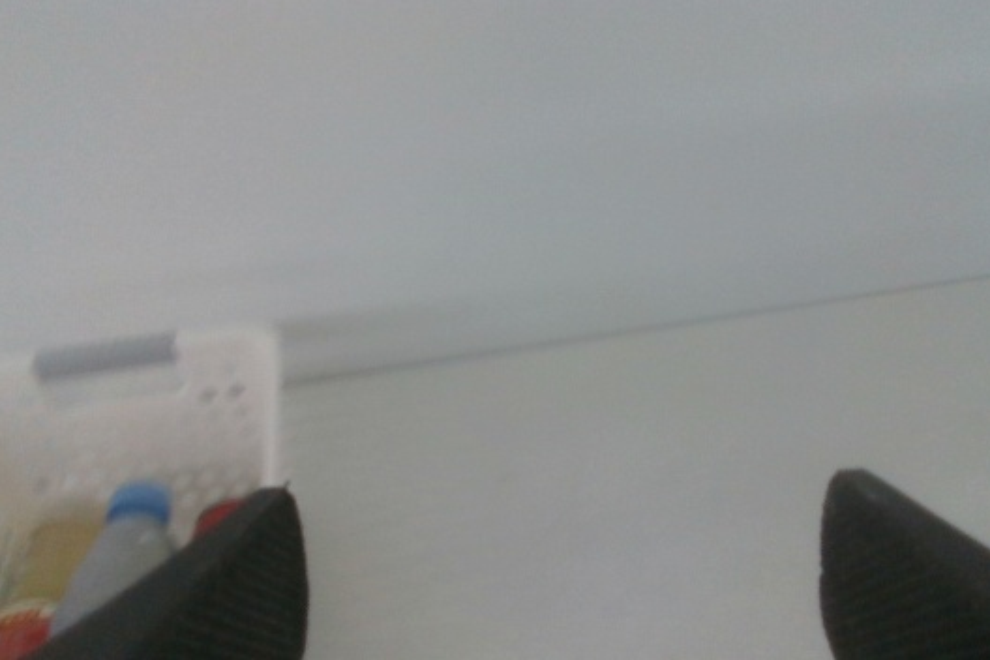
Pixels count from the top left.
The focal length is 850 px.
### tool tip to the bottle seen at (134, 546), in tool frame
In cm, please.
20.6cm left / 18.6cm down / 26.0cm forward

